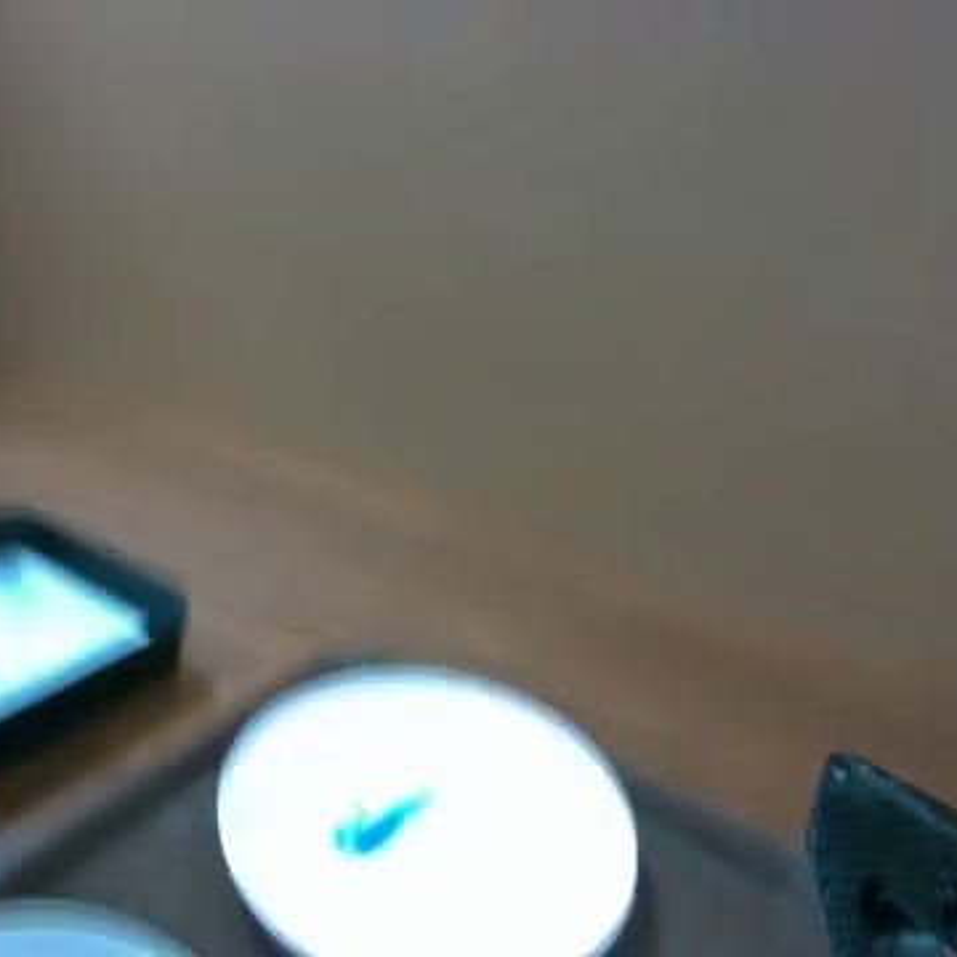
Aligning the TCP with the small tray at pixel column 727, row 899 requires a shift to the right.
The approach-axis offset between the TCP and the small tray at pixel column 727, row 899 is 20 centimetres.
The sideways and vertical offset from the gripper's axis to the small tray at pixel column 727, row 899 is 14 centimetres to the right and 26 centimetres down.
